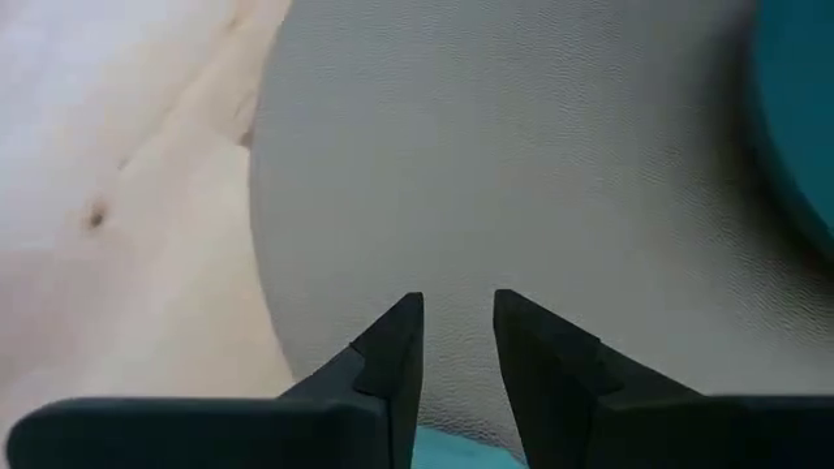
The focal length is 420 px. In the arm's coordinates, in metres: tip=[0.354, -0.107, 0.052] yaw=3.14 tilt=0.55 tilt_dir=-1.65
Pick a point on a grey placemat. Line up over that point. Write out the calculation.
Grey placemat: at (523, 170)
Spot straight below the gripper: (439, 316)
Error right in the picture ≈ 0.037 m
Error up in the picture ≈ 0.061 m
Picture right, in the arm's axes = (cos(yaw), sin(yaw)) = (cos(3.14), sin(3.14)) = (-1.000, 0.002)
Picture up, in the arm's axes = (-sin(yaw), cos(yaw)) = (-0.002, -1.000)
Move = error right × picture right + error up × picture up = 0.037 × (-1.000, 0.002) + 0.061 × (-0.002, -1.000) = (-0.037, -0.061) m
Goal = tip + move = (0.354, -0.107) + (-0.037, -0.061) = (0.317, -0.168) m
Length of the move = √((-0.037)² + (-0.061)²) = 0.071 m
Lined up to begin with (within 0.02 m)? 0.071 ≥ 0.02, so no
